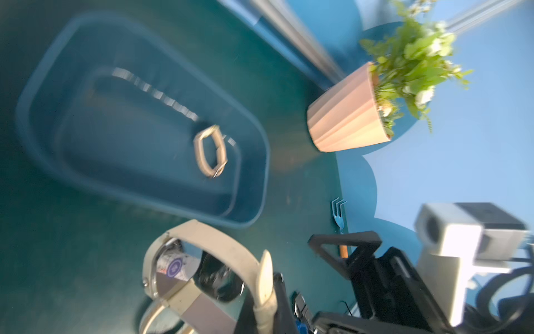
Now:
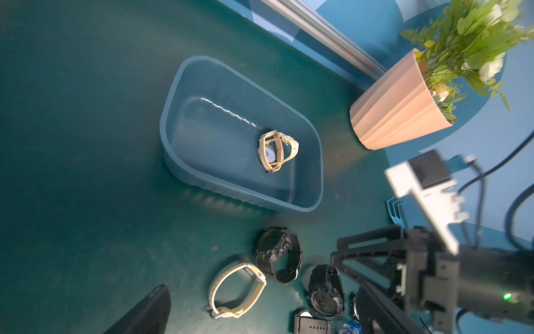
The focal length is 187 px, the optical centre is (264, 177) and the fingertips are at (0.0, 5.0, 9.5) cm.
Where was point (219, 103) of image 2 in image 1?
[148, 83]
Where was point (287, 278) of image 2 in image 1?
[232, 294]
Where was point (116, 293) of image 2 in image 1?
out of view
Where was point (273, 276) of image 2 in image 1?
[216, 298]
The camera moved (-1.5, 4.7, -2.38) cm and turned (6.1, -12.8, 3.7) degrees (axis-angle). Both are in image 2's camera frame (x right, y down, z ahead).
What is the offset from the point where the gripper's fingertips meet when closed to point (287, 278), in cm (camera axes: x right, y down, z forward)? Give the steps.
In image 1: (232, 294)
Lens distortion: small
Corrected for the turn = (232, 294) rotated by (-6.1, 12.8, -3.7) degrees = (282, 323)
Parallax in y = 323 - 278 = 45 px
Pixels from centre = 323 - 177 = 146 px
Depth = (focal length · move down - pixels from centre · move ahead) / parallax = (187 · 4.7 - 146 · (-2.38)) / 45 = (878.9 - (-347.48)) / 45 = 1226.38 / 45 = 27.3 cm
Right of the camera ≈ 3.5 cm
Down from the camera ≈ 13.8 cm
Offset = (right, down, depth) - fingertips = (3.5, 13.8, 27.3) - (0.0, 5.0, 9.5) = (3.5, 8.8, 17.8) cm
Is that point where the fingertips would close? no
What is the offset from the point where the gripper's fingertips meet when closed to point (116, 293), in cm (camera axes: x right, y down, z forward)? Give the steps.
In image 1: out of view, so can't triangulate
Estimated depth ≈ 18.4 cm
Right of the camera ≈ -14.6 cm
Down from the camera ≈ 10.7 cm
Offset = (right, down, depth) - fingertips = (-14.6, 10.7, 18.4) - (0.0, 5.0, 9.5) = (-14.6, 5.7, 8.9) cm
Is that point where the fingertips would close? no
